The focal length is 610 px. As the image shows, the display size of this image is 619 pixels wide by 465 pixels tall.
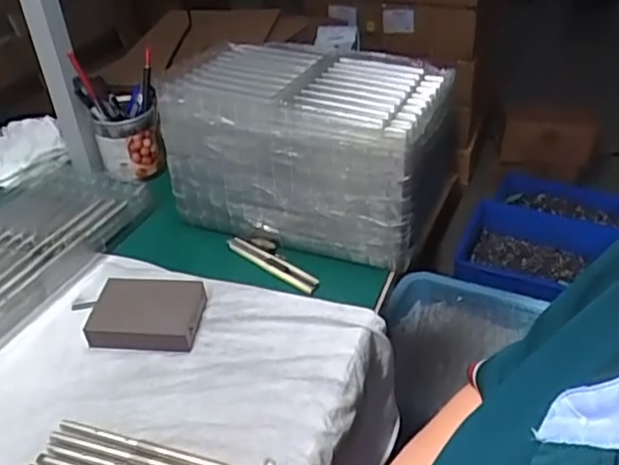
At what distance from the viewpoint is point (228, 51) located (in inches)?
27.91

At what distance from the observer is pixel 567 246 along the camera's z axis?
5.211ft

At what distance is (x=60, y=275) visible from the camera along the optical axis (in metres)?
0.629

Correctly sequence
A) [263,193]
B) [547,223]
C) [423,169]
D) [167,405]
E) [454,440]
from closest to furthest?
[454,440] → [167,405] → [423,169] → [263,193] → [547,223]

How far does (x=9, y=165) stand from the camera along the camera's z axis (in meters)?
0.783

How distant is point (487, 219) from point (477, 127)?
427mm

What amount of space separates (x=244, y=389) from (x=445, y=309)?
1.889 ft

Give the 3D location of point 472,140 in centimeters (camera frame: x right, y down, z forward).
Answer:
(50.0, -28.1, 186.7)

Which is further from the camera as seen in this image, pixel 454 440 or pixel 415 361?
pixel 415 361

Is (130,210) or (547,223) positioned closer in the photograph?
(130,210)

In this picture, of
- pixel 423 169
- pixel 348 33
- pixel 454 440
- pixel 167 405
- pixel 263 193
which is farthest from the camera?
pixel 348 33

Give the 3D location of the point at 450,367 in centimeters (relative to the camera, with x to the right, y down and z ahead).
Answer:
(20.3, 19.5, 88.0)

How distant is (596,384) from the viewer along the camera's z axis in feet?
0.728

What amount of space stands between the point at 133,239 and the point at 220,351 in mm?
209

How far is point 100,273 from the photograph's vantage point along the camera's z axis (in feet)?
2.132

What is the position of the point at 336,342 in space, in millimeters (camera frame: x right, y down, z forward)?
(24, 99, 545)

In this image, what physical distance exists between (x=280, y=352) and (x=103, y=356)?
163 mm

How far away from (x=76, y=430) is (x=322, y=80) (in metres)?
0.400

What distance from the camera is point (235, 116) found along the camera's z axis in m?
0.598

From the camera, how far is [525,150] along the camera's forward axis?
1735 mm

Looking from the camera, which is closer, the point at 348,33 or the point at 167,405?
the point at 167,405

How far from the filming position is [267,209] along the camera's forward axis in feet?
2.130

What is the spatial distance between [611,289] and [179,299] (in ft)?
1.324
